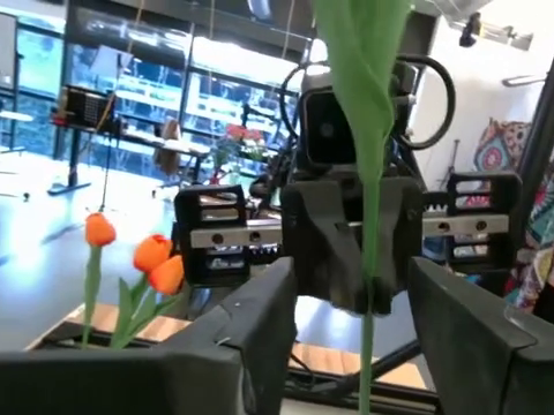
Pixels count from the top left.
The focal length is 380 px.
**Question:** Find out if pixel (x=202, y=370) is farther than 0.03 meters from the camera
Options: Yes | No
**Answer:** Yes

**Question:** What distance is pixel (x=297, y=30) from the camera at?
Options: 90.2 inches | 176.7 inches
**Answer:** 176.7 inches

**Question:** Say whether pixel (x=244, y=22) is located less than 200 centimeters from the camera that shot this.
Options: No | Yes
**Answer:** No

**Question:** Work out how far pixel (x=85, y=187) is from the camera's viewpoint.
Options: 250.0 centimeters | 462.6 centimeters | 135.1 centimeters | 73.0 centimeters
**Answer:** 462.6 centimeters

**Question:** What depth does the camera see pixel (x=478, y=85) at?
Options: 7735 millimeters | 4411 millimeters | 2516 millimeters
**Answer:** 4411 millimeters

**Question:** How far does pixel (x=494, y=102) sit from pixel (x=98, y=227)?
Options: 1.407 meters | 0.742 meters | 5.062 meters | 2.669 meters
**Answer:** 5.062 meters

